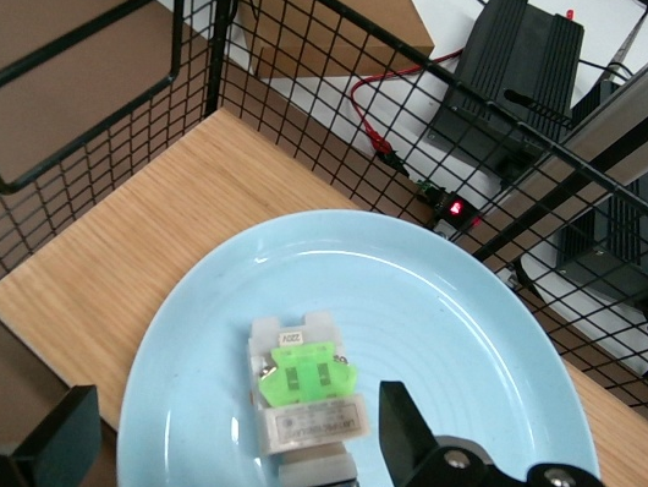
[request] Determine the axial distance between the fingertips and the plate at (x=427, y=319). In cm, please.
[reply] About 5.6cm along the axis.
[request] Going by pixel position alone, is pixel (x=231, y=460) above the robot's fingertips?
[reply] No.
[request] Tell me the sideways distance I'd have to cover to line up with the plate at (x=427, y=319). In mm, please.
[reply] 82mm right, roughly.
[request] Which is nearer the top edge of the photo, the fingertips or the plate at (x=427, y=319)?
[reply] The plate at (x=427, y=319) is closer to the top edge than the fingertips.
